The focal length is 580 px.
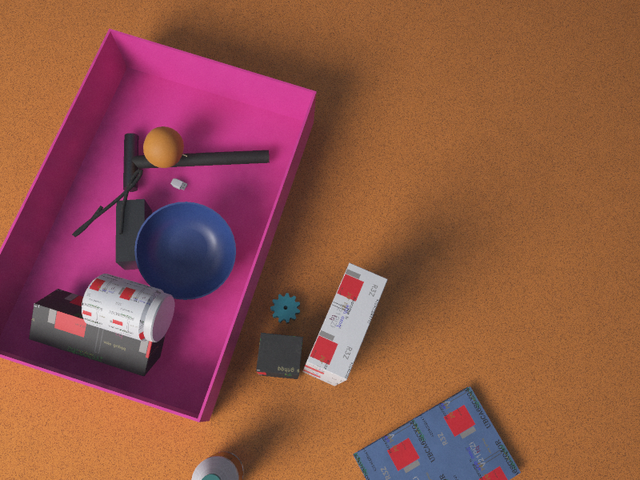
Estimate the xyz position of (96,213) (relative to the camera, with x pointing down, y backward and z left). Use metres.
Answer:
(-0.047, -1.014, 0.392)

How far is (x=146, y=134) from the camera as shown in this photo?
1.134m

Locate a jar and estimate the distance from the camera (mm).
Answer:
(128,308), 873 mm

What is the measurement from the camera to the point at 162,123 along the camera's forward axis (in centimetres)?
114.3

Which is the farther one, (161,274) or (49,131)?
(49,131)

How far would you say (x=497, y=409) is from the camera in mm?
1025

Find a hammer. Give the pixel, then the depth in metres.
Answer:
(185, 161), 1.098 metres

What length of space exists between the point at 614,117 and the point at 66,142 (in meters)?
1.086

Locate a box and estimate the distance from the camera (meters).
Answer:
(88, 339), 0.943 meters

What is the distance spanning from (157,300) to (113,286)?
0.073m

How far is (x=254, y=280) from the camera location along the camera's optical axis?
3.321ft

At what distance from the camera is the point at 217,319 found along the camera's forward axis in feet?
3.412

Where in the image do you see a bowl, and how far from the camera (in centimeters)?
(185, 250), 103.3 centimeters

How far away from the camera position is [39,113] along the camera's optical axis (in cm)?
113.8

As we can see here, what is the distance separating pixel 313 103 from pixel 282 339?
43.4 cm

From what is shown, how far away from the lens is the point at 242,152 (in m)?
1.109

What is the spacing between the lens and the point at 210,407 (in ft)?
3.140

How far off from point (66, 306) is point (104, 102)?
0.412 metres

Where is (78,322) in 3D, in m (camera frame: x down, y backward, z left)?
(0.133, -0.936, 0.391)

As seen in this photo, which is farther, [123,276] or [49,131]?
[49,131]

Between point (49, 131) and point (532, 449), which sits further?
point (49, 131)
